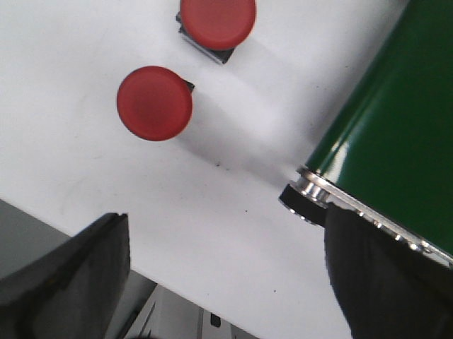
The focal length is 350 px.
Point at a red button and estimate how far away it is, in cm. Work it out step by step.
Position in the image: (154, 98)
Opposite edges: (117, 103), (192, 103)
Size in pixels = 192 − 117 = 75 px
Real size ≈ 3.7 cm
Depth = focal length × real size / size in pixels = 350 × 3.7 / 75 = 17.3 cm
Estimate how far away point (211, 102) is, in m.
0.251
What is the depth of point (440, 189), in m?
0.201
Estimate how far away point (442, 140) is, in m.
0.196
